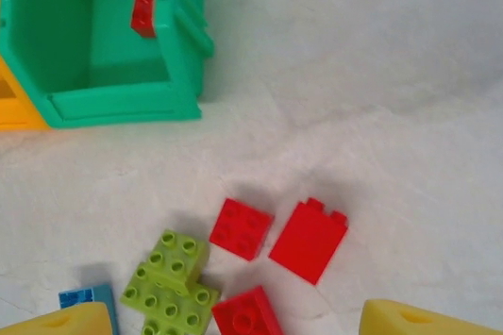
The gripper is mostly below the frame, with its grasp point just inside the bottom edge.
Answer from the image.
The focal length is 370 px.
Looking at the wrist camera feed, what's the up/down separation between the green bin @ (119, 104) and the gripper's pointing line?
=> Up by 0.4in
Relative to the TCP, is the green bin off to the right? (Y/N)
=> N
From the camera, how far is the green bin?
=> 9.7in
